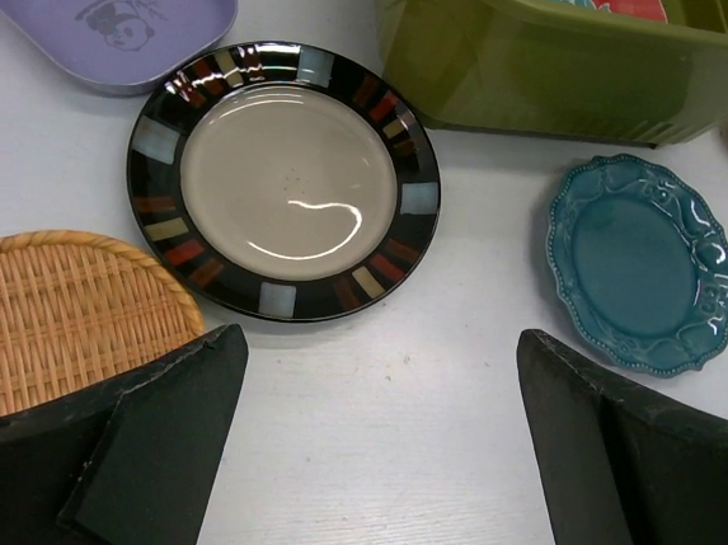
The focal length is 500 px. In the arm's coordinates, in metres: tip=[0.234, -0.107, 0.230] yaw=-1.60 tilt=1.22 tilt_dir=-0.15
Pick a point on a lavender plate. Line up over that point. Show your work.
Lavender plate: at (120, 31)
Where the gripper would land: (291, 399)
Offset right in the picture ≈ -0.150 m
Offset up in the picture ≈ 0.269 m
Picture right, in the arm's axes = (cos(yaw), sin(yaw)) = (cos(-1.60), sin(-1.60)) = (-0.029, -1.000)
Picture up, in the arm's axes = (-sin(yaw), cos(yaw)) = (1.000, -0.029)
Move = offset right · picture right + offset up · picture up = -0.150 · (-0.029, -1.000) + 0.269 · (1.000, -0.029) = (0.273, 0.142) m
Goal = tip + move = (0.234, -0.107) + (0.273, 0.142) = (0.507, 0.035) m
Length of the move = √(0.273² + 0.142²) = 0.308 m
Lined up before moving (within 0.02 m)? 0.308 ≥ 0.02, so no
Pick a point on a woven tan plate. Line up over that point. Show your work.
Woven tan plate: at (92, 309)
Where the gripper would land: (291, 399)
Offset right in the picture ≈ -0.130 m
Offset up in the picture ≈ 0.050 m
Picture right, in the arm's axes = (cos(yaw), sin(yaw)) = (cos(-1.60), sin(-1.60)) = (-0.029, -1.000)
Picture up, in the arm's axes = (-sin(yaw), cos(yaw)) = (1.000, -0.029)
Move = offset right · picture right + offset up · picture up = -0.130 · (-0.029, -1.000) + 0.050 · (1.000, -0.029) = (0.054, 0.129) m
Goal = tip + move = (0.234, -0.107) + (0.054, 0.129) = (0.288, 0.022) m
Length of the move = √(0.054² + 0.129²) = 0.140 m
Lined up before moving (within 0.02 m)? 0.140 ≥ 0.02, so no
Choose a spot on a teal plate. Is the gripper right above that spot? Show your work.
Teal plate: at (642, 262)
Where the gripper would land: (291, 399)
Offset right in the picture ≈ 0.304 m
Offset up in the picture ≈ 0.130 m
Picture right, in the arm's axes = (cos(yaw), sin(yaw)) = (cos(-1.60), sin(-1.60)) = (-0.029, -1.000)
Picture up, in the arm's axes = (-sin(yaw), cos(yaw)) = (1.000, -0.029)
Move = offset right · picture right + offset up · picture up = 0.304 · (-0.029, -1.000) + 0.130 · (1.000, -0.029) = (0.121, -0.308) m
Goal = tip + move = (0.234, -0.107) + (0.121, -0.308) = (0.355, -0.415) m
Length of the move = √(0.121² + (-0.308)²) = 0.331 m
Lined up (within 0.02 m)? 0.331 ≥ 0.02, so no
